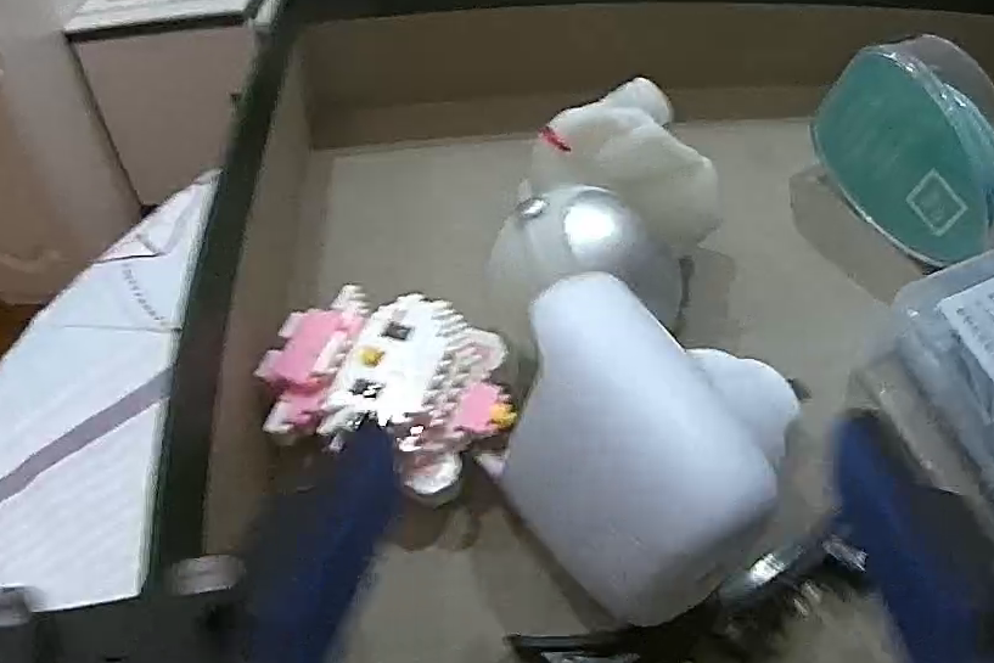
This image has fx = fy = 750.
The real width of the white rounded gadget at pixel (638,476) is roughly 4.7cm.
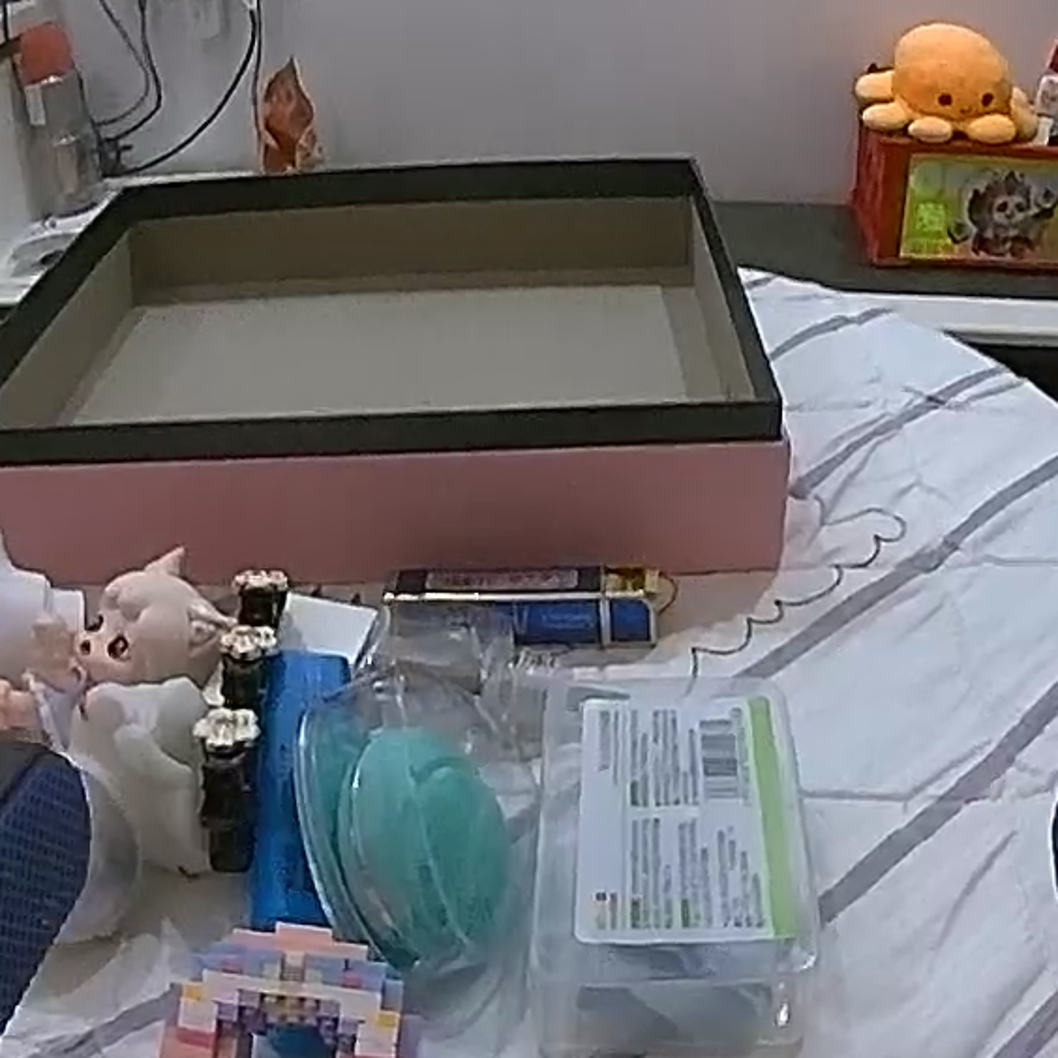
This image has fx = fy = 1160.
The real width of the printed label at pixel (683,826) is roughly 4.6cm.
